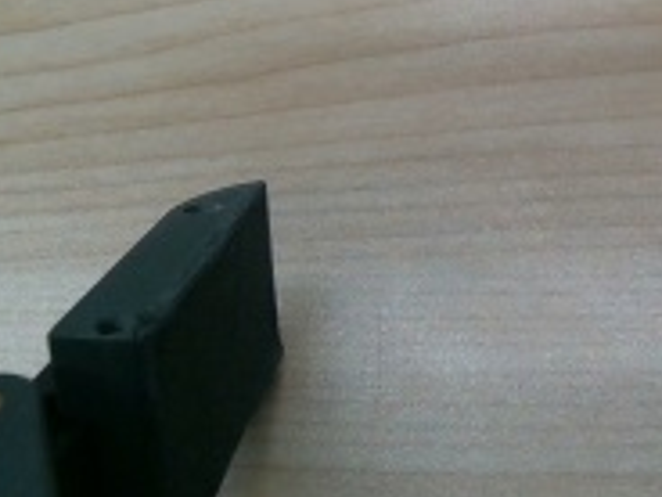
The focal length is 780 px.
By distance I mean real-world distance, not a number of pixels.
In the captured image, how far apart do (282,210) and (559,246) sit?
1.63 inches

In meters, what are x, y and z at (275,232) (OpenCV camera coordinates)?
(-0.008, -0.003, 0.120)

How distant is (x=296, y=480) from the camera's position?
0.102m

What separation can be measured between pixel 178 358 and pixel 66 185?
6.5 centimetres

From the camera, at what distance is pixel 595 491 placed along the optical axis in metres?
0.095

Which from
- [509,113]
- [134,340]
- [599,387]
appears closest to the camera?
[134,340]

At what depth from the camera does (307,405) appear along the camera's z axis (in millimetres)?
106

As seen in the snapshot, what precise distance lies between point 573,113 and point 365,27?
0.039 meters

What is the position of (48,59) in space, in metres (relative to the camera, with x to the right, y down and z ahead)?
(-0.046, -0.032, 0.139)

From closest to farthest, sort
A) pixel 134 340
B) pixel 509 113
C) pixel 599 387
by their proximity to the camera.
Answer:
pixel 134 340, pixel 599 387, pixel 509 113

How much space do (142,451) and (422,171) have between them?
64 mm

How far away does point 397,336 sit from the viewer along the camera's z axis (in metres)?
0.108

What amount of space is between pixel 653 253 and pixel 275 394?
56 mm

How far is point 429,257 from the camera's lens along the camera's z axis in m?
0.112

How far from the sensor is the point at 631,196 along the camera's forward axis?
0.364ft

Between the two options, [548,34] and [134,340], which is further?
[548,34]

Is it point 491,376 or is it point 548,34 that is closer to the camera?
point 491,376

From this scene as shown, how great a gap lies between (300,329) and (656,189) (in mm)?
56

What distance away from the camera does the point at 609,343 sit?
0.336 ft

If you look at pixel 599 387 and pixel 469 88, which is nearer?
pixel 599 387

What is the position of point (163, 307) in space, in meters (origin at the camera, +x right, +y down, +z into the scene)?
(-0.014, 0.005, 0.070)

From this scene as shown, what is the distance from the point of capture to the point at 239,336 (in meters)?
0.083

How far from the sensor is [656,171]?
0.368 feet
